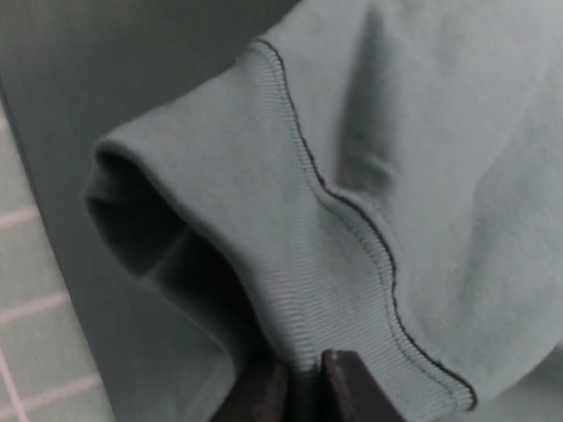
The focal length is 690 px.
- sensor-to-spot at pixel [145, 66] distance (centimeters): 28.6
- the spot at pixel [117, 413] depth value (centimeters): 28.8
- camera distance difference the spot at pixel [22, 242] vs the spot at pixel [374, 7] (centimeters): 9.4
